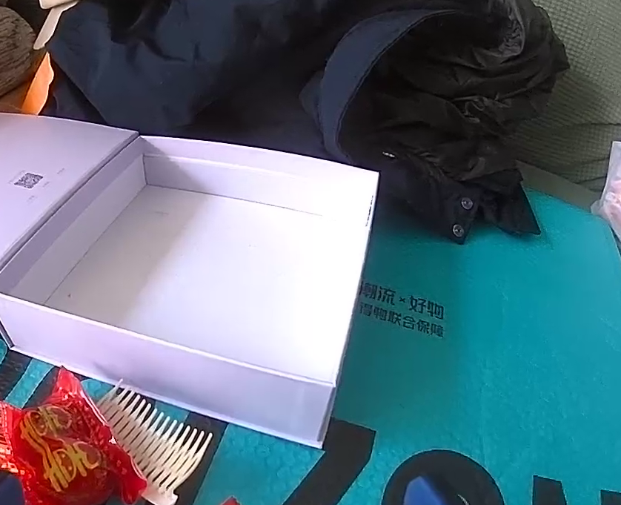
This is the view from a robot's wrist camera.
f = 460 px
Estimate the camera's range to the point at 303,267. 360 mm
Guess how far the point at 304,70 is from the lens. 405 mm
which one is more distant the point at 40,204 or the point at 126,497 The point at 40,204
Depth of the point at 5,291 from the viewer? 252 mm
